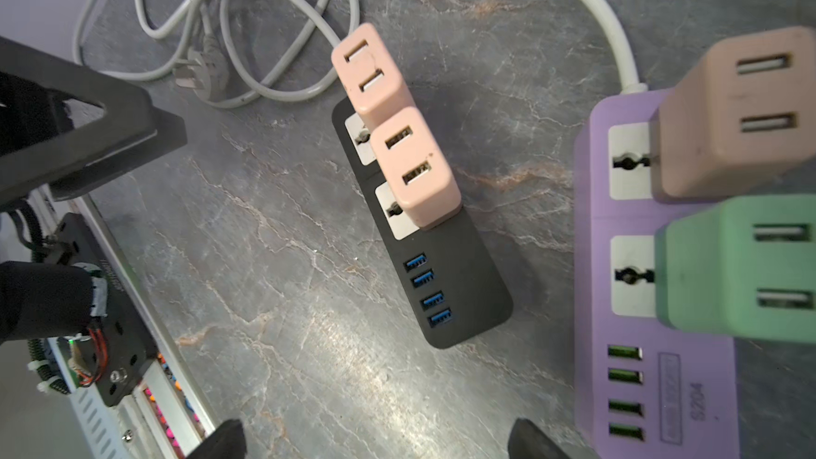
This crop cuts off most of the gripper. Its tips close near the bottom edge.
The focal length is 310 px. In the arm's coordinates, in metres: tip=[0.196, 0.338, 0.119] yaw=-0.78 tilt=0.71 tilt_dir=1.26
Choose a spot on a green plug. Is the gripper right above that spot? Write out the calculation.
Green plug: pixel (734, 255)
Spot straight below the gripper: (434, 372)
Gap right in the image: about 0.105 m
Gap up in the image: about 0.050 m
Image right, in the arm's axes = (cos(yaw), sin(yaw)) = (cos(-0.78), sin(-0.78)) = (0.711, -0.703)
Image up, in the arm's axes = (-sin(yaw), cos(yaw)) = (0.703, 0.711)
Move = gap right * image right + gap up * image up = 0.105 * (0.711, -0.703) + 0.050 * (0.703, 0.711) = (0.110, -0.038) m
Goal = tip + move = (0.196, 0.338) + (0.110, -0.038) = (0.306, 0.300) m
Distance to move = sqrt(0.110^2 + (-0.038)^2) = 0.116 m
Lined up (within 0.02 m)? 0.116 >= 0.02, so no
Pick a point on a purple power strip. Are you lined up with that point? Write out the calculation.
Purple power strip: pixel (687, 448)
Spot straight below the gripper: (434, 372)
Gap right in the image: about 0.107 m
Gap up in the image: about -0.017 m
Image right, in the arm's axes = (cos(yaw), sin(yaw)) = (cos(-0.78), sin(-0.78)) = (0.711, -0.703)
Image up, in the arm's axes = (-sin(yaw), cos(yaw)) = (0.703, 0.711)
Move = gap right * image right + gap up * image up = 0.107 * (0.711, -0.703) + (-0.017) * (0.703, 0.711) = (0.064, -0.087) m
Goal = tip + move = (0.196, 0.338) + (0.064, -0.087) = (0.260, 0.251) m
Distance to move = sqrt(0.064^2 + (-0.087)^2) = 0.108 m
Lined up (within 0.02 m)? 0.108 >= 0.02, so no
